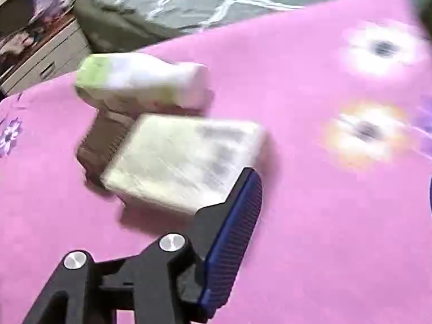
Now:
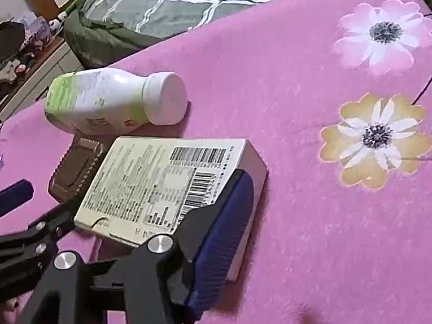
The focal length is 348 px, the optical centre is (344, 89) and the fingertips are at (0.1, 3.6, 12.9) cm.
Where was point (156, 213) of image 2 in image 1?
[185, 178]
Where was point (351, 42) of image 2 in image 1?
[353, 53]
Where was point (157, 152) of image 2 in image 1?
[185, 129]
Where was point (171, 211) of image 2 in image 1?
[199, 177]
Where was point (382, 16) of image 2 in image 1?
[383, 34]
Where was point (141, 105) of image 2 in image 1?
[171, 89]
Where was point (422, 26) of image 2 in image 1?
[417, 46]
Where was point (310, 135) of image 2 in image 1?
[314, 126]
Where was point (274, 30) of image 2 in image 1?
[289, 38]
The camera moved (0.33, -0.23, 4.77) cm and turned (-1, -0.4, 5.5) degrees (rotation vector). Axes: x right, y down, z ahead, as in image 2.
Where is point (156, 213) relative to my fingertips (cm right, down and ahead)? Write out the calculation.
Same point in image 1: (185, 178)
Lens distortion: too large to triangulate
Depth by eye ~ 15.4 cm
Right of the camera ~ -9.8 cm
Down from the camera ~ 6.5 cm
Offset = (right, down, depth) - fingertips = (-9.8, 6.5, 15.4) - (0.1, 3.6, 12.9) = (-9.9, 2.9, 2.5) cm
Between the fingers? no
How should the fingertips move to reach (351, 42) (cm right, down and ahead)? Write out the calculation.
Same point in image 1: (353, 53)
Lens distortion: small
Corrected for the turn = (353, 53) rotated by (1, 0.4, -5.5) degrees = (352, 46)
Disparity in y = 46 - 42 = 4 px, too small to triangulate
Depth by eye ~ 25.2 cm
Right of the camera = (x - centre x) * depth / focal length = (351 - 344) * 25.2 / 348 = 0.5 cm
Down from the camera = (y - centre y) * depth / focal length = (42 - 89) * 25.2 / 348 = -3.4 cm
Offset = (right, down, depth) - fingertips = (0.5, -3.4, 25.2) - (0.1, 3.6, 12.9) = (0.4, -7.0, 12.3) cm
Between the fingers? no
